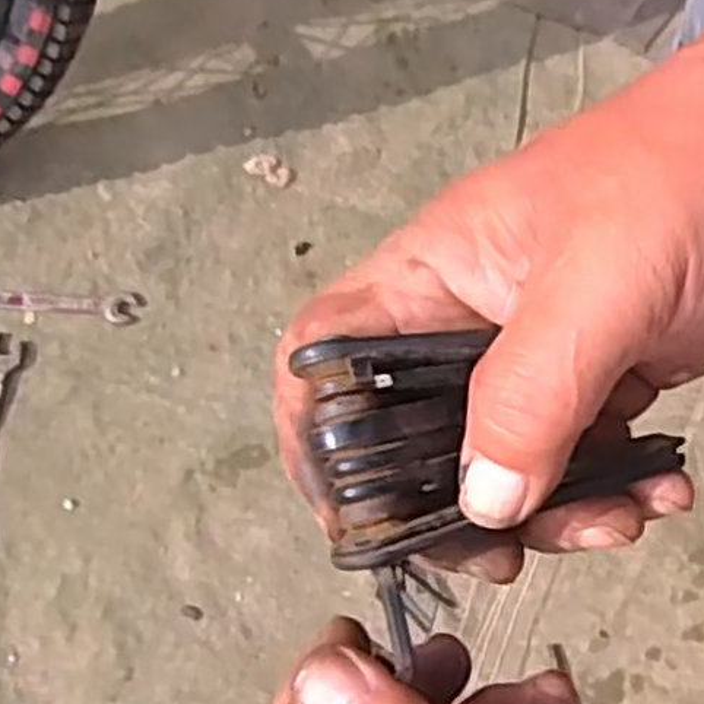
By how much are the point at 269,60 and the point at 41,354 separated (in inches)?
10.82

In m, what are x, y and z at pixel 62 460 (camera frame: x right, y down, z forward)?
(-0.187, 0.071, 0.685)

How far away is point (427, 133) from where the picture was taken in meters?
0.772

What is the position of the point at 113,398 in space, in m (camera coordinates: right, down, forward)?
(-0.157, 0.031, 0.699)

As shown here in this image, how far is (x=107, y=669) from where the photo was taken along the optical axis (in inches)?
25.47

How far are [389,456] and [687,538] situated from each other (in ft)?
1.661

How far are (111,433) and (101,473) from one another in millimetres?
28

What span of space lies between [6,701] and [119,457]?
0.163 m

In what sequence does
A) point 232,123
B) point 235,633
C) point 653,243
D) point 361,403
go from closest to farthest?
point 653,243 < point 361,403 < point 235,633 < point 232,123

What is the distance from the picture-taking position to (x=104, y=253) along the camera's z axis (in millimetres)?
734

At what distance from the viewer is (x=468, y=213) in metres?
0.227

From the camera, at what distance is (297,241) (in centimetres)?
74.7

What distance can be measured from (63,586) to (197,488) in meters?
0.102

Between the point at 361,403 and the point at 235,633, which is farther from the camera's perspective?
the point at 235,633

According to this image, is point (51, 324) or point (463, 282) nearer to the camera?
point (463, 282)

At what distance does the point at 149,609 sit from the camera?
2.169 ft

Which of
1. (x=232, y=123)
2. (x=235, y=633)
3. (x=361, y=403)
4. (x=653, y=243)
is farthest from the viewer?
(x=232, y=123)

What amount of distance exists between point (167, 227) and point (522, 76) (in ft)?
0.926

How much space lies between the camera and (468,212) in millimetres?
227

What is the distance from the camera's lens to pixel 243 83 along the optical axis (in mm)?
777

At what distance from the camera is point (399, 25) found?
799 millimetres

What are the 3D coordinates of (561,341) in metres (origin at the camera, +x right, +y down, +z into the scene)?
(0.040, -0.002, 0.200)
